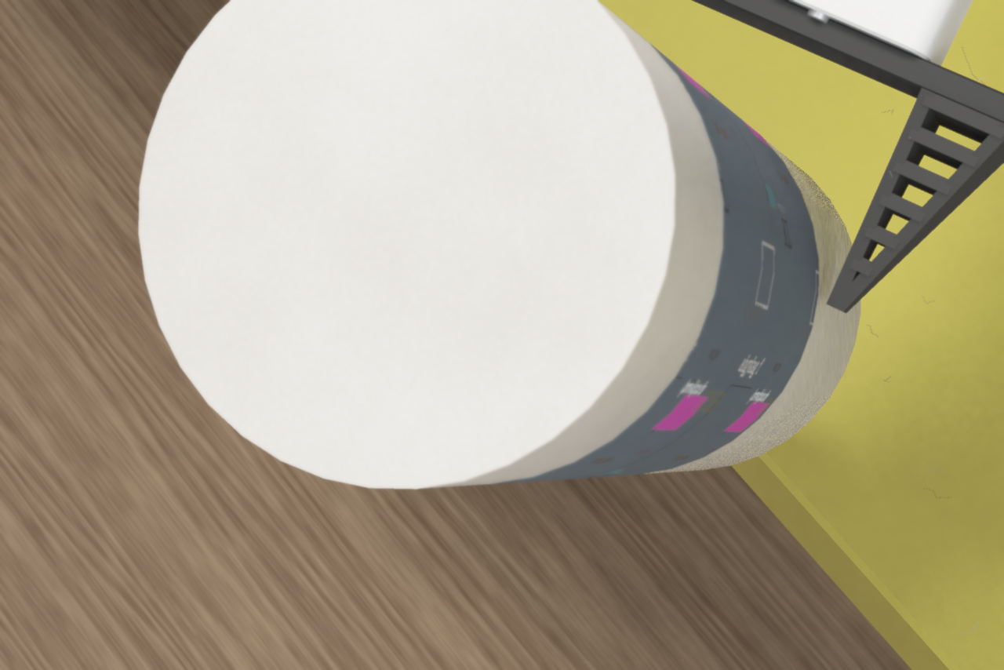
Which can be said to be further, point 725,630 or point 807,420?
point 725,630

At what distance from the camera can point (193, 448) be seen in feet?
5.133

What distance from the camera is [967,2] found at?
1.541 ft

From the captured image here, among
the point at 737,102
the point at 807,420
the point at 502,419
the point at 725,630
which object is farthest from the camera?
the point at 725,630

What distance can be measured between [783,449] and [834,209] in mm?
169

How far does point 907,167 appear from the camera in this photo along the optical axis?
458mm

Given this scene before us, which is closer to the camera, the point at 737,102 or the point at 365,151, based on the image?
the point at 365,151

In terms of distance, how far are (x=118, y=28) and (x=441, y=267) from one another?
143.7 centimetres

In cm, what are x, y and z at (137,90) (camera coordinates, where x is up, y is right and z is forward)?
(19.2, -28.6, 169.5)

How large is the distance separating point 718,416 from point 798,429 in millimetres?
122

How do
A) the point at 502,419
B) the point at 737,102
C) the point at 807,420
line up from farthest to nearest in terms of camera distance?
the point at 737,102, the point at 807,420, the point at 502,419

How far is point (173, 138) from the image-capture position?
34.7cm

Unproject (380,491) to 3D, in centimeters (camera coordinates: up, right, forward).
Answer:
(-11.2, -8.7, 155.2)

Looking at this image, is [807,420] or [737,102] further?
[737,102]

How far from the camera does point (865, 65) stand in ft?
1.516

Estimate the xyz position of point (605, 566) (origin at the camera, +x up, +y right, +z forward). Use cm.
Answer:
(-16.4, 7.3, 153.0)

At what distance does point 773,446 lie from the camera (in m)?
0.545

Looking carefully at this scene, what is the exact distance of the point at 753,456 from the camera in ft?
1.783

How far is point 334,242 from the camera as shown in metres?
0.338

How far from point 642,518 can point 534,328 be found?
122.9 centimetres

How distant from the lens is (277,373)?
340 millimetres

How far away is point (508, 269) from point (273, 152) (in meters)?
0.043

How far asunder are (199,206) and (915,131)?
0.177m
